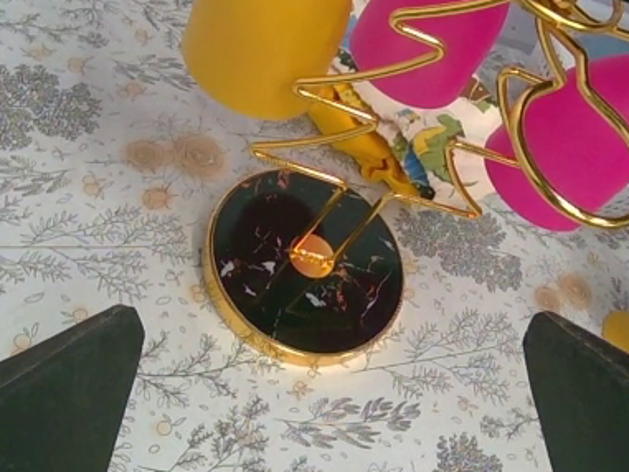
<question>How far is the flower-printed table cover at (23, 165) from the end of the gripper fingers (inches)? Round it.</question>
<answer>14</answer>
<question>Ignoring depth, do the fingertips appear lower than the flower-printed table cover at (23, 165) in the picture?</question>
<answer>yes</answer>
